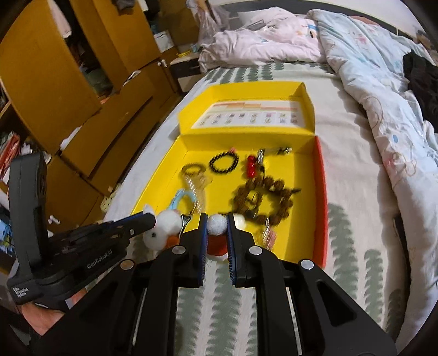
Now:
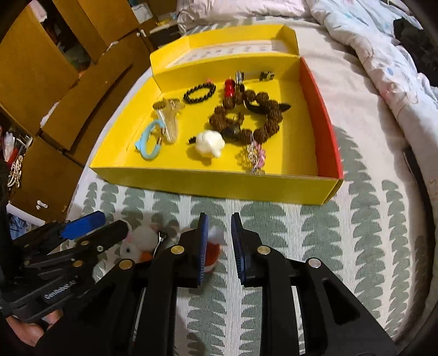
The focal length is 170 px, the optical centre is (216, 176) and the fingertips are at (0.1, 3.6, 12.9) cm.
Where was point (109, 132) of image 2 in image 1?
[143, 193]
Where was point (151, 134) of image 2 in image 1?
[182, 199]
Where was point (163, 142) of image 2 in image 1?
[194, 213]
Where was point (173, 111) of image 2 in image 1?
[203, 184]
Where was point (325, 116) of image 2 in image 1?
[324, 206]
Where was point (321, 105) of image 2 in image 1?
[323, 194]
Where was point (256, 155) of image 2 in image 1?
[269, 237]
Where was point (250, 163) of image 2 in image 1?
[264, 243]
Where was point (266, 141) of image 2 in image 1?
[278, 224]
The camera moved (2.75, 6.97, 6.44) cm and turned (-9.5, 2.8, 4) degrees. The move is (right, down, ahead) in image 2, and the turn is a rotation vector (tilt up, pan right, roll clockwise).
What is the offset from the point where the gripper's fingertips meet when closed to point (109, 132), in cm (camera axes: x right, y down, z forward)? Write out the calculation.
Same point in image 1: (143, 193)
Lens distortion: too large to triangulate
Estimated depth ~ 25.1 cm
Right of the camera ~ -18.9 cm
Down from the camera ~ -7.7 cm
Offset = (right, down, depth) - fingertips = (-18.9, -7.7, 25.1) - (0.1, 3.6, 12.9) = (-19.0, -11.3, 12.2) cm
Between the fingers? no
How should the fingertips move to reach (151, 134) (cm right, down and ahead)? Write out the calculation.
Same point in image 1: (182, 199)
Lens distortion: too large to triangulate
Estimated depth ~ 28.5 cm
Right of the camera ~ -11.7 cm
Down from the camera ~ -7.5 cm
Offset = (right, down, depth) - fingertips = (-11.7, -7.5, 28.5) - (0.1, 3.6, 12.9) = (-11.8, -11.1, 15.6) cm
Between the fingers? no
